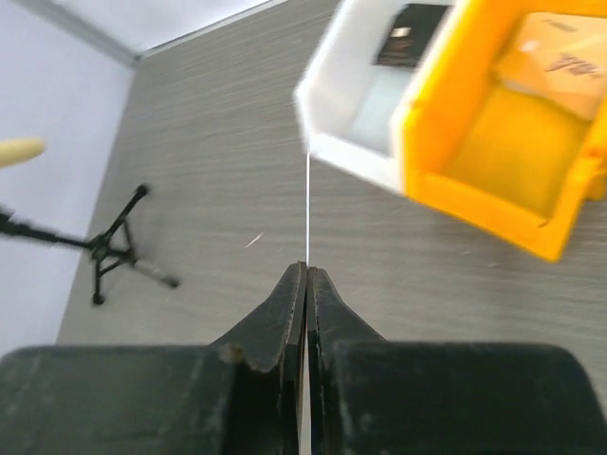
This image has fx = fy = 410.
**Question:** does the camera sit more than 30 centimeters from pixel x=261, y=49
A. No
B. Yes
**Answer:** B. Yes

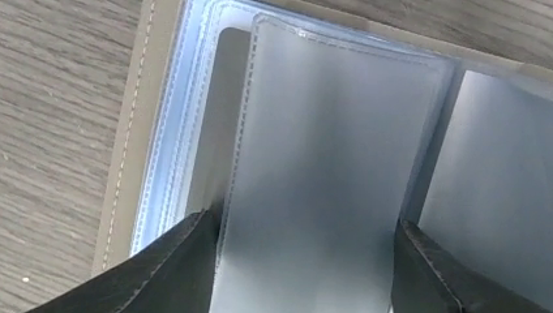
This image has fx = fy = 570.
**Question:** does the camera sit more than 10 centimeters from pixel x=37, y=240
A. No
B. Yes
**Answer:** B. Yes

